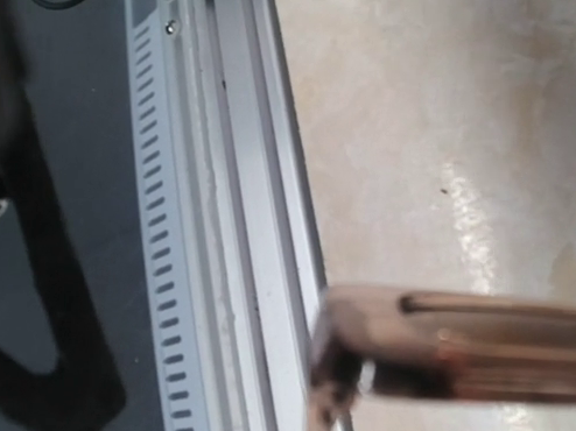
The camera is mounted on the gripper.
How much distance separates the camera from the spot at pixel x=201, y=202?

34.6 cm

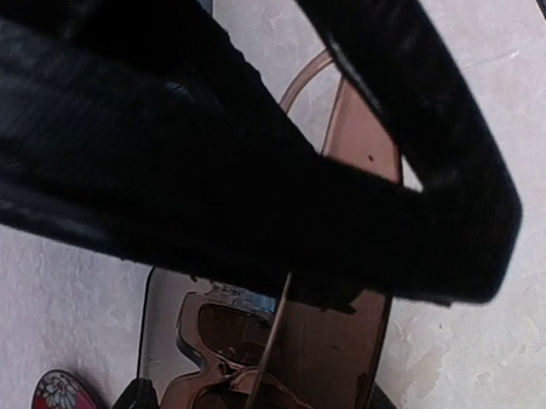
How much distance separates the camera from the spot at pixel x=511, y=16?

19.9 cm

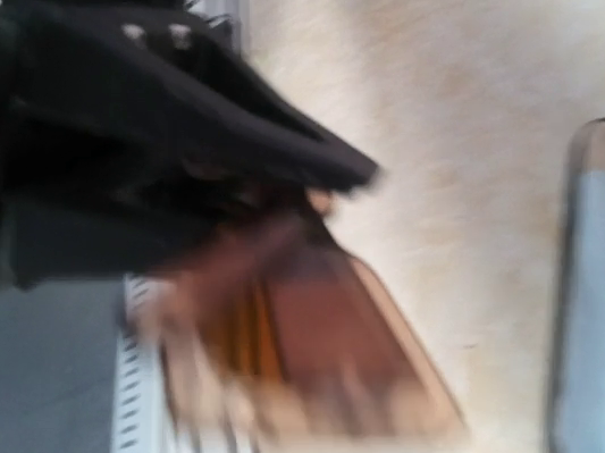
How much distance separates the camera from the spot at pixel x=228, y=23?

58.8 cm

